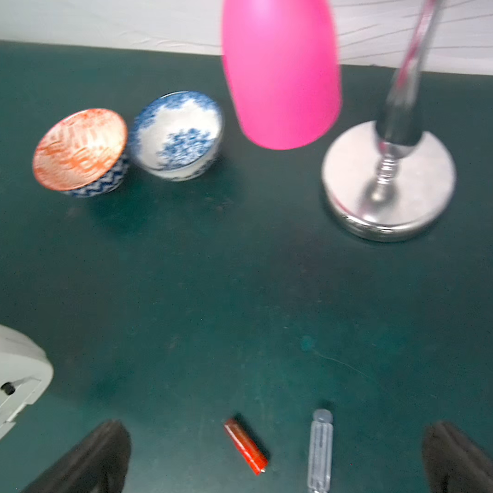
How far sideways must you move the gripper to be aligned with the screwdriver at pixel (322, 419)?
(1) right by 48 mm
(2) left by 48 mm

1

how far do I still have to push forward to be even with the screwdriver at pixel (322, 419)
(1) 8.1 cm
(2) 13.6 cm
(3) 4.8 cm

2

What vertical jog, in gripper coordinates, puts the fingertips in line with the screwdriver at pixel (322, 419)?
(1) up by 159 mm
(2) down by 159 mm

2

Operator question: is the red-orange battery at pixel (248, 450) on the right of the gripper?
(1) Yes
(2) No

2

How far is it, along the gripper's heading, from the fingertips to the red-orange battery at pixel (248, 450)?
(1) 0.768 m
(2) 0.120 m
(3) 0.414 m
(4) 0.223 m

2

